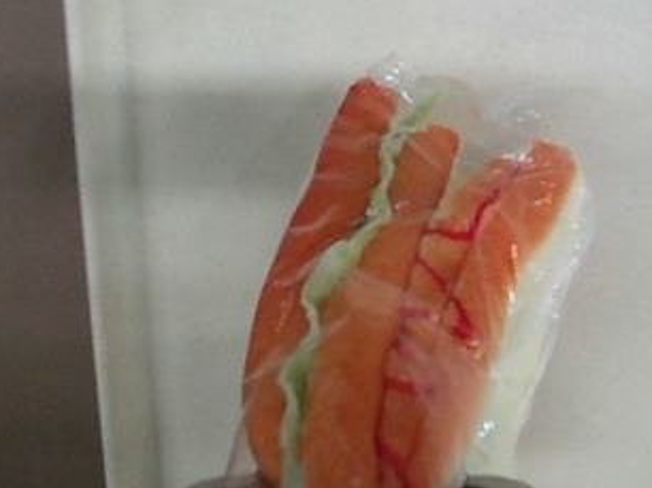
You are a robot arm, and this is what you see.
measured distance the sandwich at (401, 337) to point (192, 60) (cm):
13
less depth (the sandwich at (401, 337) vs point (113, 3)):
sandwich at (401, 337)
depth at point (192, 60) (cm):
22
camera distance point (318, 107) minus point (305, 467) (cm):
11
point (128, 324) depth (cm):
25
